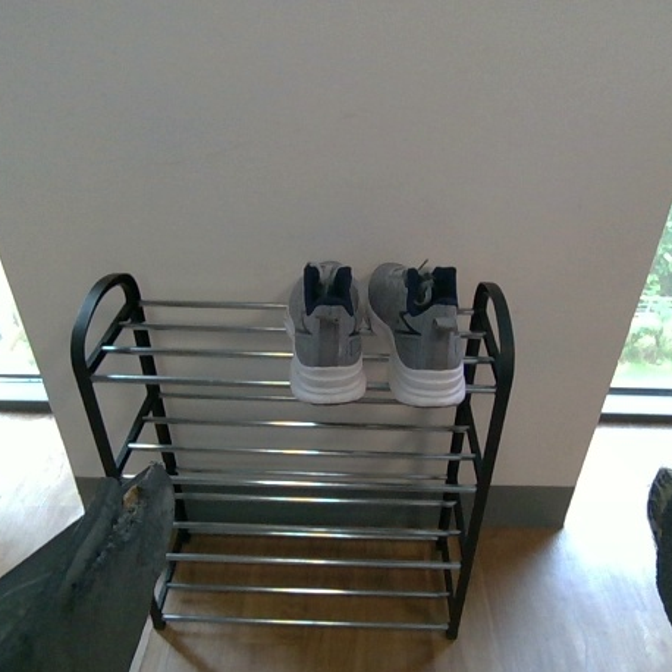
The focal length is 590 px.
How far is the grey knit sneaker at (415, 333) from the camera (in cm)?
62.4
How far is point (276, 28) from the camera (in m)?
0.584
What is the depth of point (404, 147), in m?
0.645
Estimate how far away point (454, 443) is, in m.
0.852
